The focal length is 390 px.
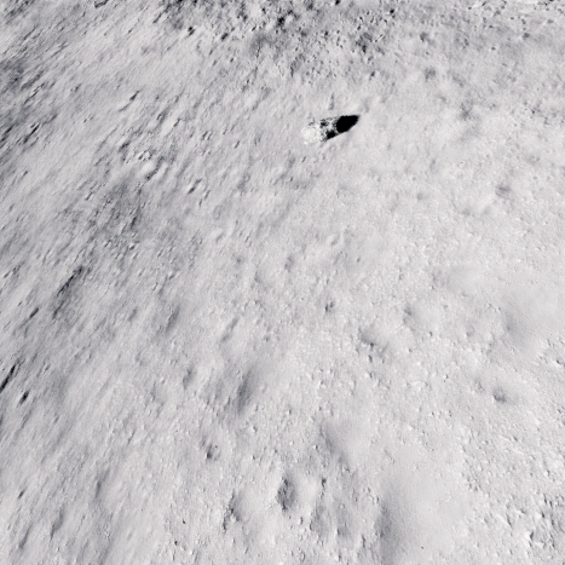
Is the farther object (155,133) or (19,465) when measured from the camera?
(155,133)

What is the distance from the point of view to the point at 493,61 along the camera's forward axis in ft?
41.4

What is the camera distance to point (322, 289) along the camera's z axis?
10262 mm

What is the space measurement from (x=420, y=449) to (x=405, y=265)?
4.17m

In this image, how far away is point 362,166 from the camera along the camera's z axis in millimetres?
12728

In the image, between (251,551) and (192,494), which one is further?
(192,494)

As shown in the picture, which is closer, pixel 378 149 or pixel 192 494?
pixel 192 494

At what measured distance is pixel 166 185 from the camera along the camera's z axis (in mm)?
18179

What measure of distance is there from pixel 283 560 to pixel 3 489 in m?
8.72

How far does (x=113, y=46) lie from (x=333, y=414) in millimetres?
38118

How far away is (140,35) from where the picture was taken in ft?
106

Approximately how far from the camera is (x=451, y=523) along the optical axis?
6086mm

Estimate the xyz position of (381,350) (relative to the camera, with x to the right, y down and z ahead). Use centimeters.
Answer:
(213, 140, 835)

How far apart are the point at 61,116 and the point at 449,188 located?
28.6 metres

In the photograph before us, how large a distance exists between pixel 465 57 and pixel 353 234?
29.2 feet

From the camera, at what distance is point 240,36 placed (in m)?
24.5

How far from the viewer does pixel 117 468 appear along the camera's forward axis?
394 inches

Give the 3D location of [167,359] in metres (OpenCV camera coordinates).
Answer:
(-3.24, 2.13, 11.50)

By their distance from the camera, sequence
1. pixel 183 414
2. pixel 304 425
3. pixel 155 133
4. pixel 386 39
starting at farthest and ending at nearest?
1. pixel 155 133
2. pixel 386 39
3. pixel 183 414
4. pixel 304 425

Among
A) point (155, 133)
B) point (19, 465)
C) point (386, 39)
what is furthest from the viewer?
point (155, 133)

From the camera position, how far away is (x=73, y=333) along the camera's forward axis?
14.5m

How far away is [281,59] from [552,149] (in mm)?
15859

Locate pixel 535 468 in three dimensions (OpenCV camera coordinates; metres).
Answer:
(3.74, 2.71, 5.89)
